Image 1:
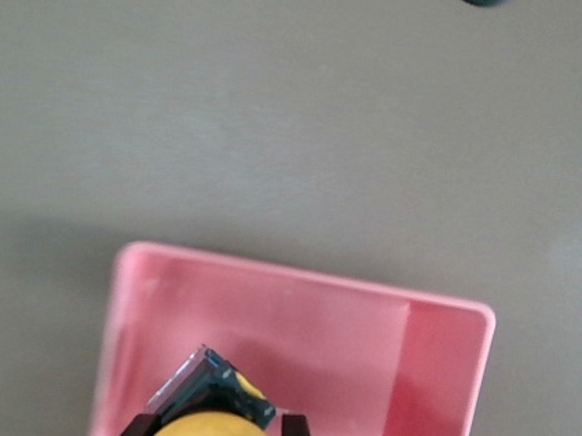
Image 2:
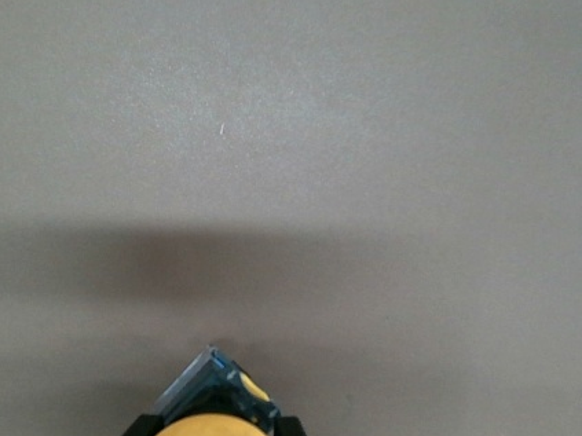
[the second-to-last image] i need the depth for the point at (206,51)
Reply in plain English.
The point at (206,51) has a depth from the camera of 0.261 m.
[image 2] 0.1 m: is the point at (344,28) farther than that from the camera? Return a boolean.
true
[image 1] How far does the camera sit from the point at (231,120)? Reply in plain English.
Measured from the camera, the point at (231,120) is 0.264 m away.
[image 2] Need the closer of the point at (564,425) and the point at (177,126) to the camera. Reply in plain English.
Of the point at (564,425) and the point at (177,126), the shallower in depth is the point at (177,126).
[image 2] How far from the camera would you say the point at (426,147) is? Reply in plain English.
From the lens, the point at (426,147) is about 0.227 m away.
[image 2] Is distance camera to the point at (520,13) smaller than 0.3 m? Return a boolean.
true
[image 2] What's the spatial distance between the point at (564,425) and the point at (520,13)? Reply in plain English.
The direct distance between the point at (564,425) and the point at (520,13) works out to 0.182 m.
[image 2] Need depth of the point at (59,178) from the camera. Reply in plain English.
The range from the camera to the point at (59,178) is 0.207 m.
